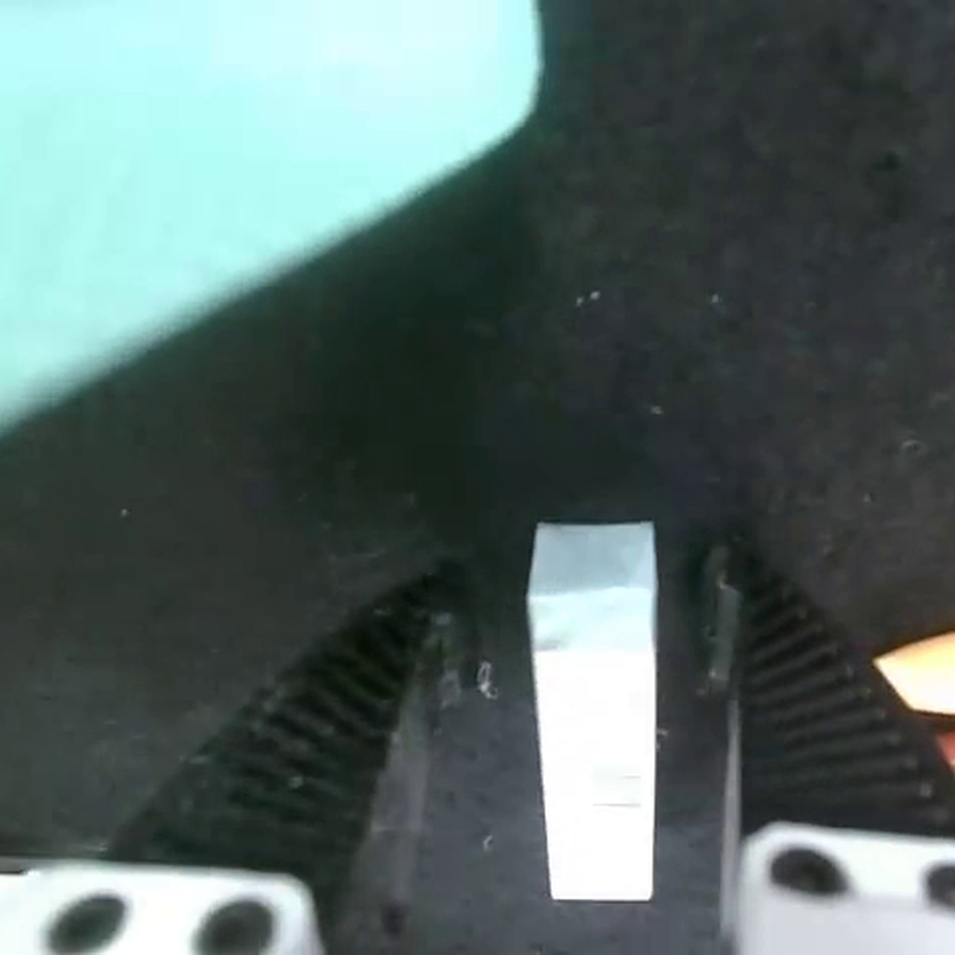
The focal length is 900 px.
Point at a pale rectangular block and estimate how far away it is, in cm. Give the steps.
Location: (593, 735)
Opposite edges: (538, 711), (655, 711)
Size in pixels = 655 − 538 = 117 px
True size ≈ 1.5 cm
Depth = focal length × true size ÷ size in pixels = 900 × 1.5 ÷ 117 = 11.5 cm
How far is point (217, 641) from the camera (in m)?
0.138
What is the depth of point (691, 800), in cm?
14.8
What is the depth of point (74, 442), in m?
0.122
